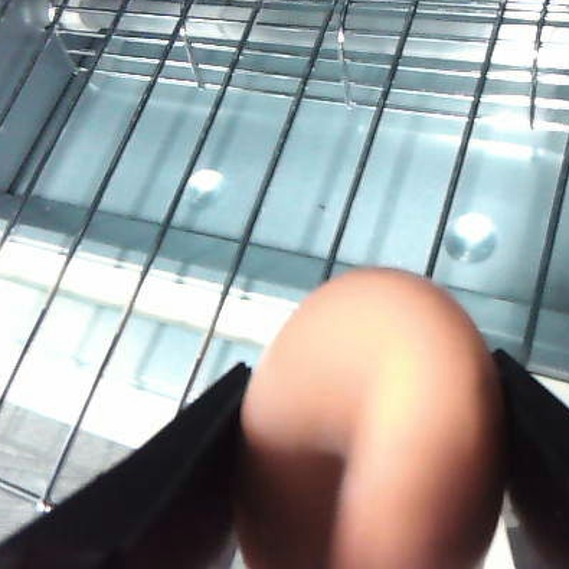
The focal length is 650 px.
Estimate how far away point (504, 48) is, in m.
0.242
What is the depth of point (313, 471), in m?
0.084
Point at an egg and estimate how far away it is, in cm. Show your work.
Position in the image: (373, 406)
Edge pixels: (241, 419), (502, 419)
Apparent size = 502 - 241 = 261 px
Actual size ~ 3.7 cm
Distance from the camera = focal length * actual size / apparent size = 650 * 3.7 / 261 = 9.2 cm
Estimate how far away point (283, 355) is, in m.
0.096
